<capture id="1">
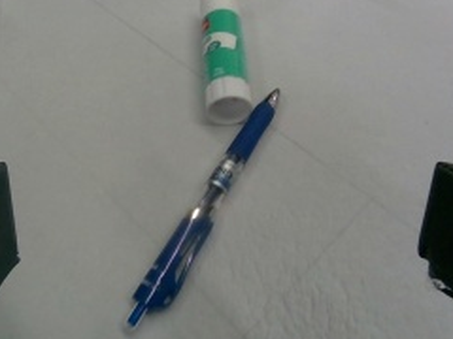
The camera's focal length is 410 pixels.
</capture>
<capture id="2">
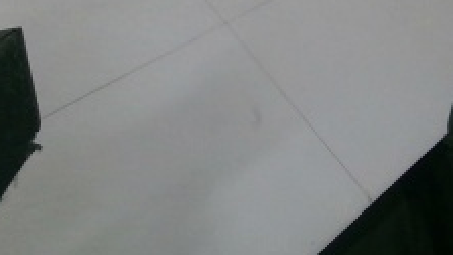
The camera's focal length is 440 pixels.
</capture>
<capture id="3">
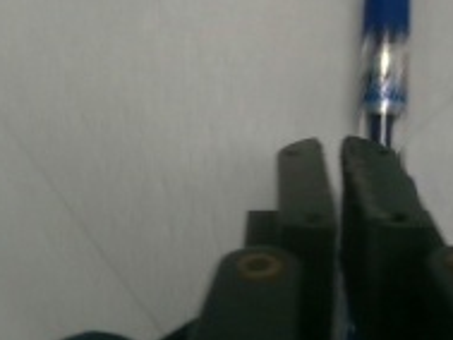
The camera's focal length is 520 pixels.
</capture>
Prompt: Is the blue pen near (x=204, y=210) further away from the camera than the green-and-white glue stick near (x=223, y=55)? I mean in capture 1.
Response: Nope

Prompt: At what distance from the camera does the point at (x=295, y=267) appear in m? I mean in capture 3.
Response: 0.07 meters

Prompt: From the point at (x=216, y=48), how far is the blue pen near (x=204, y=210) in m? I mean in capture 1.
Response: 0.10 meters

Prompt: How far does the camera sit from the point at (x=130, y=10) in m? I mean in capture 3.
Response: 0.15 meters

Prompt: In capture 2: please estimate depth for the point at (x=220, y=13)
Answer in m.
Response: 0.22 meters

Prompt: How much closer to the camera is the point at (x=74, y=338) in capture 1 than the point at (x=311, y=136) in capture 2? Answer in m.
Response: 0.03 meters

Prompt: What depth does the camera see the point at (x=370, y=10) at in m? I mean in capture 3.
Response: 0.13 meters

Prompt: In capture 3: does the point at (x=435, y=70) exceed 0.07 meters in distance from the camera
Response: Yep

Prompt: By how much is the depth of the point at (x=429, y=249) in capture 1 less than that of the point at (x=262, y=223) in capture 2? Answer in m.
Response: 0.09 meters

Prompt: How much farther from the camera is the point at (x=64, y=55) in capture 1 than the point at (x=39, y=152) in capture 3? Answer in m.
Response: 0.12 meters

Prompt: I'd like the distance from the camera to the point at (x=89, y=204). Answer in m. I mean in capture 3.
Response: 0.14 meters

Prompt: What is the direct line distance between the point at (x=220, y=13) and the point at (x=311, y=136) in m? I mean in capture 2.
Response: 0.08 meters

